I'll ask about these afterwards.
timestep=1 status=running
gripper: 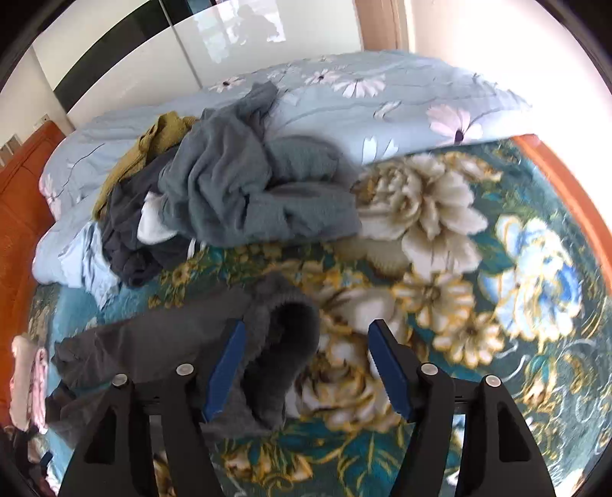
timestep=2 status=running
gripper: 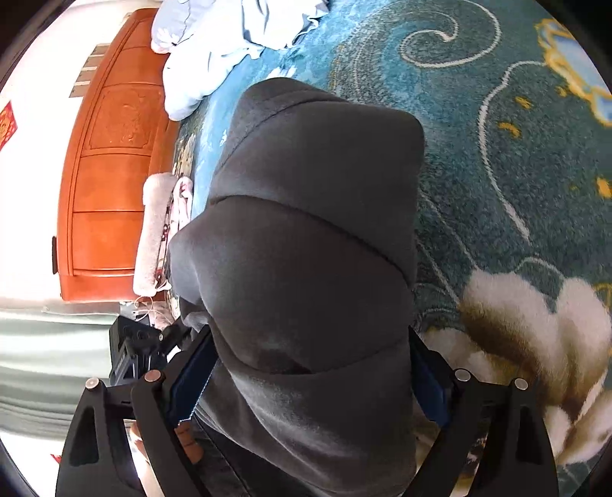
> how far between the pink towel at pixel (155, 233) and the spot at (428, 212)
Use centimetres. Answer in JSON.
{"value_cm": 58.1}
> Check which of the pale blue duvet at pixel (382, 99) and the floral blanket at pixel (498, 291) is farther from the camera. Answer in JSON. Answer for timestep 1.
{"value": "pale blue duvet"}
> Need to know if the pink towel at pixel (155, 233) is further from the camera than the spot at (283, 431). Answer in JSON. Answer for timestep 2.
{"value": true}
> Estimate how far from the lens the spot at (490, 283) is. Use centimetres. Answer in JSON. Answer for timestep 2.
{"value_cm": 8.1}
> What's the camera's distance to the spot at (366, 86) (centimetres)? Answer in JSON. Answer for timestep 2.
{"value_cm": 12.6}
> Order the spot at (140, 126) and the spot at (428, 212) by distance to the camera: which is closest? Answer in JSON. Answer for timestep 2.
{"value": "spot at (428, 212)"}
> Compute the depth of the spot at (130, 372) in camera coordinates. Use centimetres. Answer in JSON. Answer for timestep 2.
{"value_cm": 16.7}
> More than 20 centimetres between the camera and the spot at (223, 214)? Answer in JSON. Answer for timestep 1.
{"value": true}
